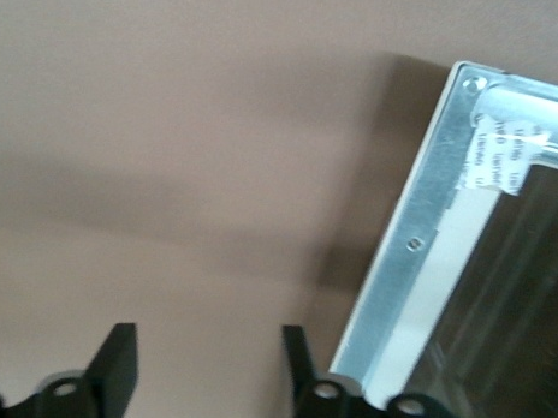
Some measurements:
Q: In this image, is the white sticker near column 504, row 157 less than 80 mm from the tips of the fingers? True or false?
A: False.
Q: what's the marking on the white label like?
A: it has rows of small dark printing repeated across it.
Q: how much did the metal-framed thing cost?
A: can't tell from a photo
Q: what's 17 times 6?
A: it's 102
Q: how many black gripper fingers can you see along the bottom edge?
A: two
